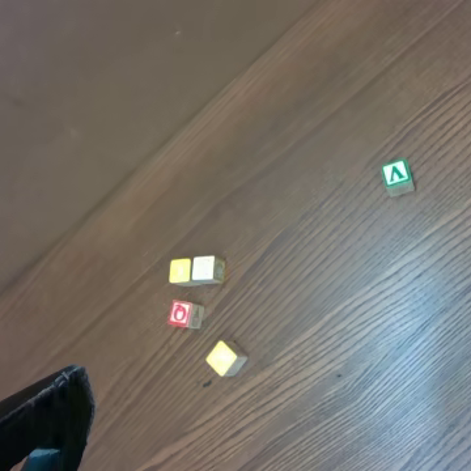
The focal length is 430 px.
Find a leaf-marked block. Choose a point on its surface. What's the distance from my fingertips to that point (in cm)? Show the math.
Where the fingertips would meet: at (293, 389), depth ≈ 9.5 cm
Leaf-marked block: at (398, 181), depth ≈ 46.9 cm
Forward = object depth − fingertip depth = 46.9 − 9.5 = 37.4 cm
Right of the fingertips ≈ 11.5 cm
Down from the fingertips ≈ -9.3 cm
Straight-line distance = √(forward² + right² + down²) = √(37.4² + 11.5² + (-9.3)²) = 40.2 cm
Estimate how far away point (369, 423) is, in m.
0.44
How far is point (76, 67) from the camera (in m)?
0.51
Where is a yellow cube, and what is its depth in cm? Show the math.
Location: (226, 359)
Opposite edges: (214, 346), (238, 370)
Size in the image = √((238 − 214)² + (370 − 346)²) = 34 px
Physical size ≈ 4.0 cm
Depth = focal length × physical size / size in the image = 430 × 4.0 / 34 = 50.6 cm
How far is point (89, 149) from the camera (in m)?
0.60
